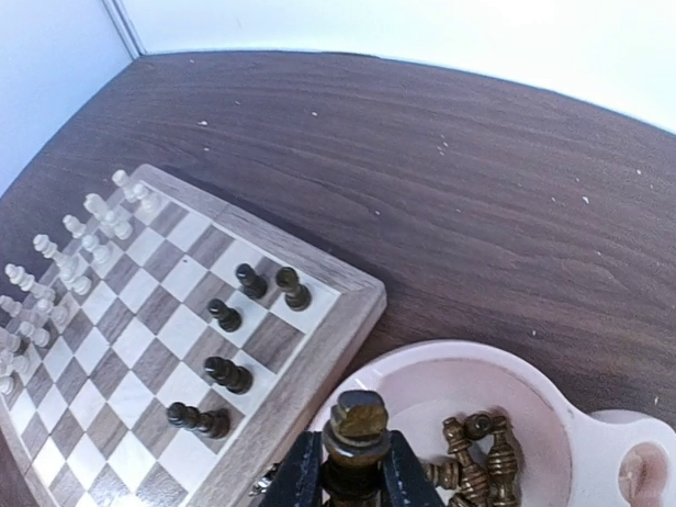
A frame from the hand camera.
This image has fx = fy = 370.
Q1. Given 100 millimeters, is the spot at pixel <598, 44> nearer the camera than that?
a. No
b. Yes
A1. a. No

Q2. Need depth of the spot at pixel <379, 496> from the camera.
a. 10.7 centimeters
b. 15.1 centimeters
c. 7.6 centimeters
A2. c. 7.6 centimeters

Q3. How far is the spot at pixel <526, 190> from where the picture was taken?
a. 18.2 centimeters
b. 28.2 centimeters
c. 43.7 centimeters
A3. b. 28.2 centimeters

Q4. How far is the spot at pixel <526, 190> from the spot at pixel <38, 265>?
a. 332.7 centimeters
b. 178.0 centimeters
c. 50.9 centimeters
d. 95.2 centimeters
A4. c. 50.9 centimeters

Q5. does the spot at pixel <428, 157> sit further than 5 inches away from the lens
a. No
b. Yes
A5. b. Yes

